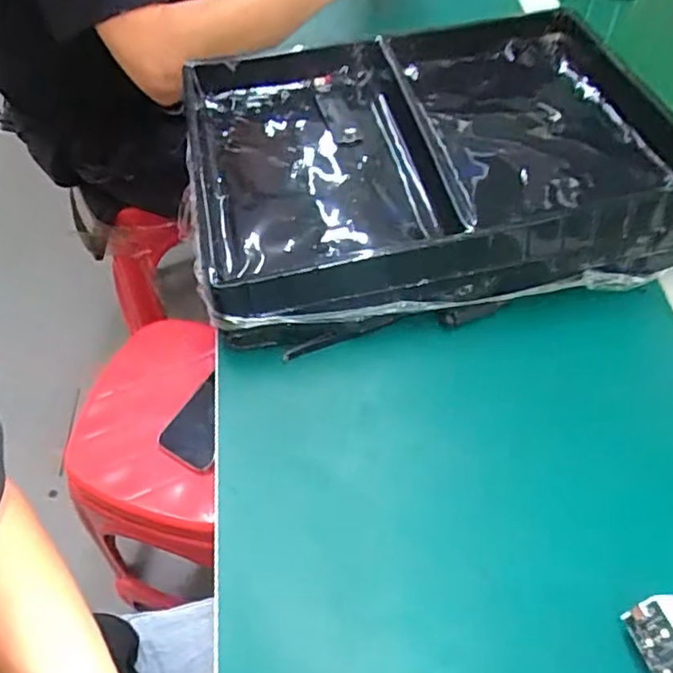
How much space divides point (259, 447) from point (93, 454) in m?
0.40

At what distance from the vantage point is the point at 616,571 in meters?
0.39

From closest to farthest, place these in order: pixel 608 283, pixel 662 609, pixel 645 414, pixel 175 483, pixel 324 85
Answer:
pixel 662 609
pixel 645 414
pixel 608 283
pixel 324 85
pixel 175 483

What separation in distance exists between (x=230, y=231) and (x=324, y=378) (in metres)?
0.14

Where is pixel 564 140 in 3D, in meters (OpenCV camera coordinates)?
(0.191, -0.164, 0.554)

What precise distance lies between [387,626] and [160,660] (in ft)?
0.80

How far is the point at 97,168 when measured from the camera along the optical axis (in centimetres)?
90.7

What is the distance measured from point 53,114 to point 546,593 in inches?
31.81

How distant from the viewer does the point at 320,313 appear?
1.496 feet

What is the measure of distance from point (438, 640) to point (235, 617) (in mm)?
126

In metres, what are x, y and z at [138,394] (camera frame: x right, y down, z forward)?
(-0.252, 0.074, 0.802)

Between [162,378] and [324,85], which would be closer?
[324,85]

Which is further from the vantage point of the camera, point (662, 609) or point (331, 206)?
point (331, 206)

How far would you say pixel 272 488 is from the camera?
0.43 meters

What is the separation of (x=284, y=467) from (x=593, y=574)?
203mm

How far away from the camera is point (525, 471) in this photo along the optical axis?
0.43 metres

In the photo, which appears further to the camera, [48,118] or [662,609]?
[48,118]

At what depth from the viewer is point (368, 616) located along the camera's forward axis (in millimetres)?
396

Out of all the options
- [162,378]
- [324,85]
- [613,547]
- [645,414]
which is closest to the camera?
[613,547]

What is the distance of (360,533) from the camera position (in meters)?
0.42

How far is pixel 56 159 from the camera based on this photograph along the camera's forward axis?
3.027 ft

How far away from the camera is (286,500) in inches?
16.84

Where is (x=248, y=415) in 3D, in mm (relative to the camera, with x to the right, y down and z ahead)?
(-62, 56, 450)
